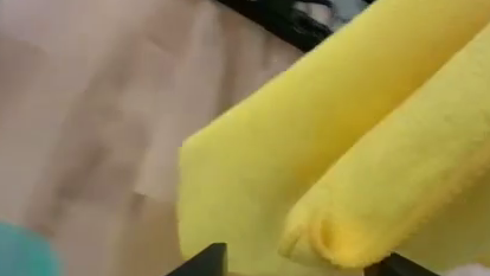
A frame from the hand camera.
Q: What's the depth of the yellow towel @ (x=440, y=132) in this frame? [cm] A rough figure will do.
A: 8 cm
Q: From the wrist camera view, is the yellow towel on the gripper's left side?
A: no
